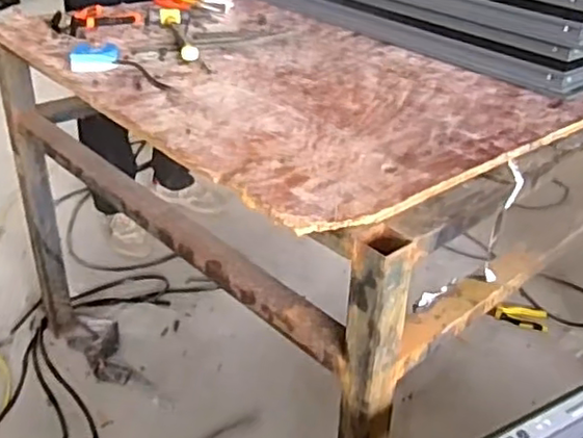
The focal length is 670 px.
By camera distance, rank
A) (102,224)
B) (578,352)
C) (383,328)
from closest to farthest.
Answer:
(383,328)
(578,352)
(102,224)

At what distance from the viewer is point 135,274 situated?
1.792m

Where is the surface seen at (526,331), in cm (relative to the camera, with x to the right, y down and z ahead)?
(58.2, 27.7, 161.4)

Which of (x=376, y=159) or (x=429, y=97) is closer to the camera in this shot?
(x=376, y=159)

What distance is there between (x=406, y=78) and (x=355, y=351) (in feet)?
1.603

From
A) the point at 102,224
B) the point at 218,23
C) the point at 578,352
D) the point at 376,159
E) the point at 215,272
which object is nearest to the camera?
the point at 376,159

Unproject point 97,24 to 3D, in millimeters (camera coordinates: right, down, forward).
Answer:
(-346, -351, 1219)

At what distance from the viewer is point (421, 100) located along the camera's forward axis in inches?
37.63

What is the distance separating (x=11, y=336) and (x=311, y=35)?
0.966 metres

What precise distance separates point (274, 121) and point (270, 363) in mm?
766

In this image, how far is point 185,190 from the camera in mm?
2069

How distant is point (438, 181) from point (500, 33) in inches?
19.58

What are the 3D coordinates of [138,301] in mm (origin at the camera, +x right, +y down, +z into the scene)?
(-372, 200, 1698)

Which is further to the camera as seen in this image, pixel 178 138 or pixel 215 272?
pixel 215 272

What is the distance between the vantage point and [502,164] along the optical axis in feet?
2.697

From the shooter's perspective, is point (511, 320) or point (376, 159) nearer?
point (376, 159)

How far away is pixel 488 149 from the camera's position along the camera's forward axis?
2.710ft

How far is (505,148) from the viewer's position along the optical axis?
832 mm

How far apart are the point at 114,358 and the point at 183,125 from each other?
2.691 ft

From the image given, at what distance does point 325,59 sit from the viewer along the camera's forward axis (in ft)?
3.638

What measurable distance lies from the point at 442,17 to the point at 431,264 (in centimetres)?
83.3

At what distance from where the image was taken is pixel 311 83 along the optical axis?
1.011 metres

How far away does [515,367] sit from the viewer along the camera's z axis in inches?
62.66
